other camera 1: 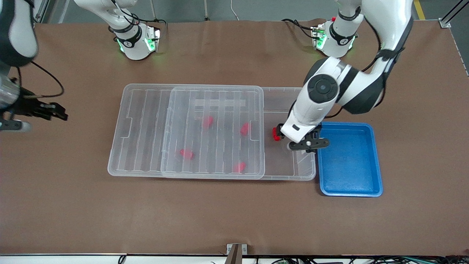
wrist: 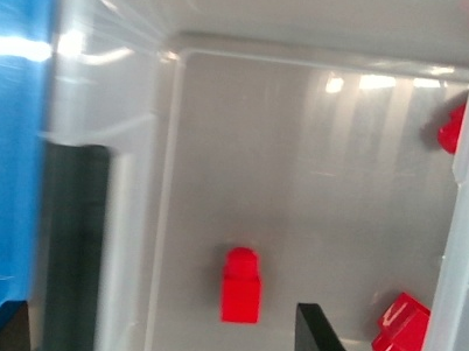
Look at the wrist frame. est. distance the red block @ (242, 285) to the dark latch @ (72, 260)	7.0 inches
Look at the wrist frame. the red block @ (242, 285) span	2.4 inches
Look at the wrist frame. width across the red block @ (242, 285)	1.2 inches
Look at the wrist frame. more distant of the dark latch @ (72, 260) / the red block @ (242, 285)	The red block
